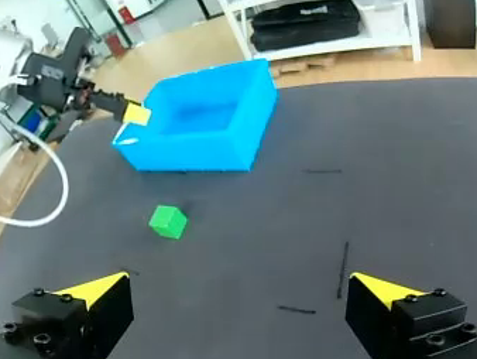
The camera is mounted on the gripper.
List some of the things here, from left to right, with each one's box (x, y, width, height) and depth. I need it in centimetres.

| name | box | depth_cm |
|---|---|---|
| blue plastic bin | [113, 59, 165, 112] | 50.3 |
| green cube | [148, 205, 40, 35] | 34.6 |
| white metal shelf | [253, 33, 159, 28] | 160.1 |

